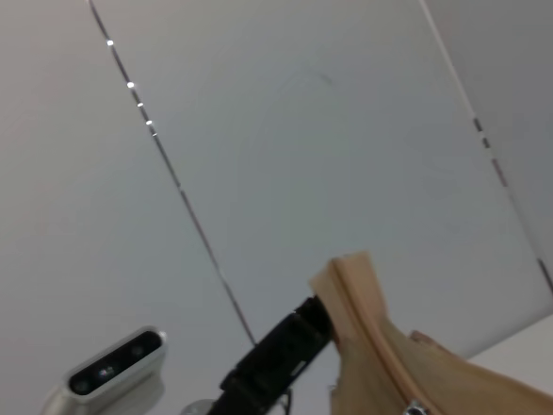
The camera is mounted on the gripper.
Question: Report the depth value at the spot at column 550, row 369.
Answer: 69.5cm

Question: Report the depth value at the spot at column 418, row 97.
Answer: 78.9cm

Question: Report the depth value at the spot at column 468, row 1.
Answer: 74.3cm

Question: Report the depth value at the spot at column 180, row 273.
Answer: 74.5cm

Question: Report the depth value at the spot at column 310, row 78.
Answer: 76.6cm

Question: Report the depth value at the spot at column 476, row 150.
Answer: 80.4cm

